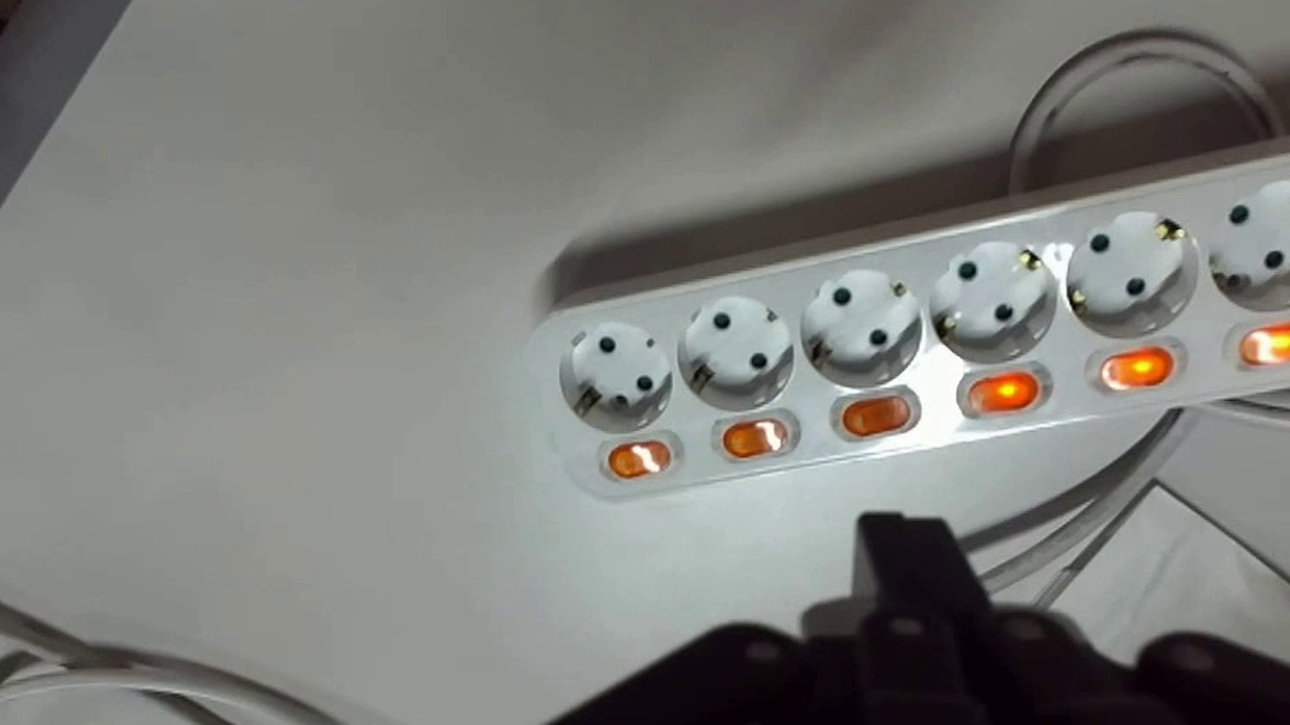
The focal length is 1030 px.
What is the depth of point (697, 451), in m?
0.360
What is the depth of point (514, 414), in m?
0.400
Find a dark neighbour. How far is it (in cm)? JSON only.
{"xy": [875, 414], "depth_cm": 34.7}
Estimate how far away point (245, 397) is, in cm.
40.5
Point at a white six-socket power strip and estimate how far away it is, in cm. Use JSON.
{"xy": [1063, 306], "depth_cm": 32.6}
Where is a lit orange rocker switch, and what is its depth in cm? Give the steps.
Location: (1004, 392)
Opposite edges: (968, 396), (1039, 389)
Apparent size = √((1039 - 968)² + (396 - 389)²) = 71 px
Actual size ≈ 2.3 cm
Depth = focal length · actual size / apparent size = 1030 · 2.3 / 71 = 33.4 cm
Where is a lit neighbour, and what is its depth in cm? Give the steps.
Location: (1138, 368)
Opposite edges: (1100, 379), (1175, 360)
Apparent size = √((1175 - 1100)² + (379 - 360)²) = 77 px
Actual size ≈ 2.4 cm
Depth = focal length · actual size / apparent size = 1030 · 2.4 / 77 = 32.1 cm
